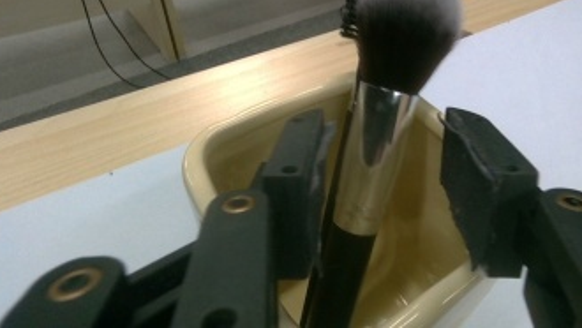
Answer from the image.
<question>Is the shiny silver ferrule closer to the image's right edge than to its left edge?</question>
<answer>yes</answer>
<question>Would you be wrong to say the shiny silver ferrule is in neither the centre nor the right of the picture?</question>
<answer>yes</answer>
